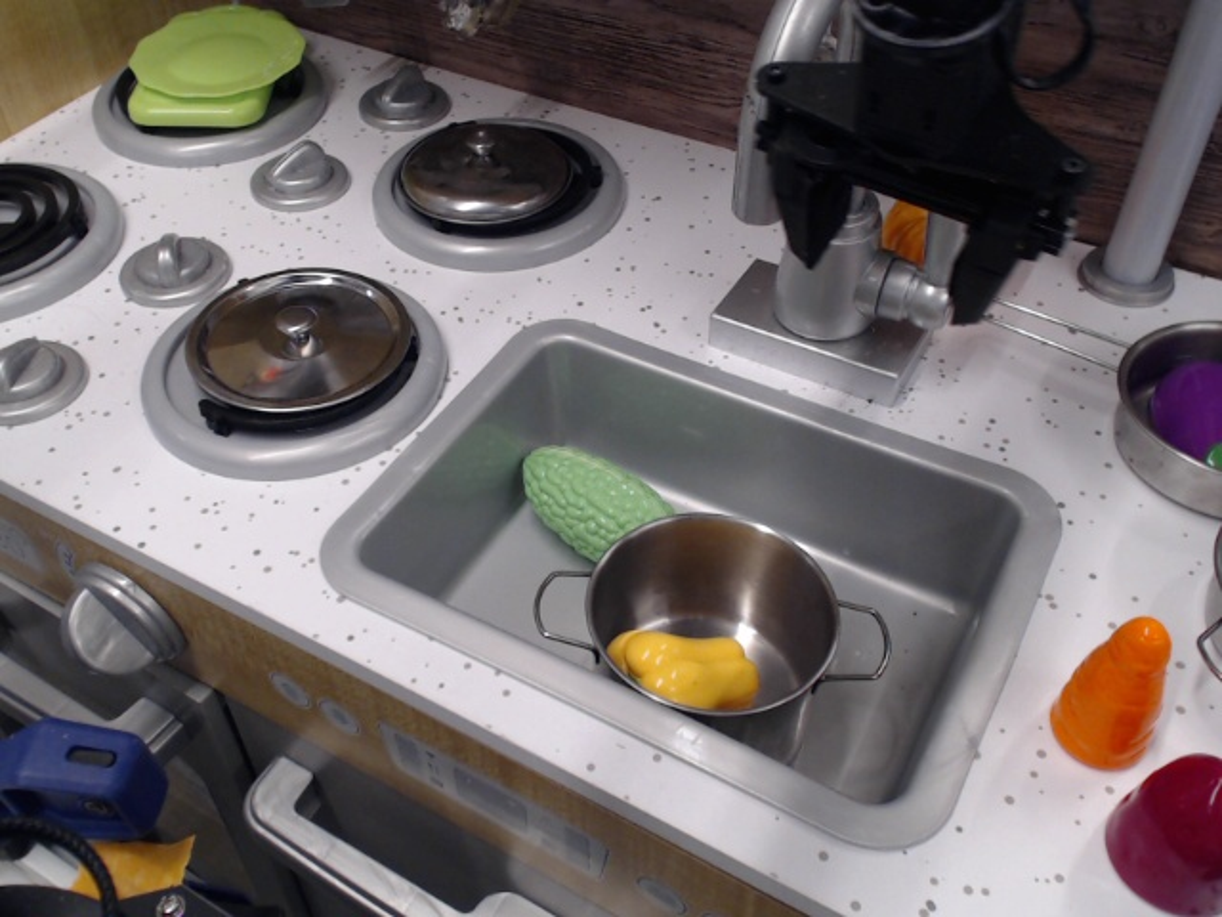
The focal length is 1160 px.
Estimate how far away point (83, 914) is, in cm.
26.7
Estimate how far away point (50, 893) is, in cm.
27.1
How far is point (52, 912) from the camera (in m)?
0.268
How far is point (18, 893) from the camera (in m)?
0.271
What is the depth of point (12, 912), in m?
0.268
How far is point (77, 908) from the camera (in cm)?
26.8
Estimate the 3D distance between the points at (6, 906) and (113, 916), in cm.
2.6
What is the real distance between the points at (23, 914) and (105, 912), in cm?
1.9
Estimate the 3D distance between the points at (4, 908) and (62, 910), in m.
0.014
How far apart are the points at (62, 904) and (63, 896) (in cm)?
0.2
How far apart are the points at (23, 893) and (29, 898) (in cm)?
0.2
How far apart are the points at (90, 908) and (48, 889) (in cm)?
1.2
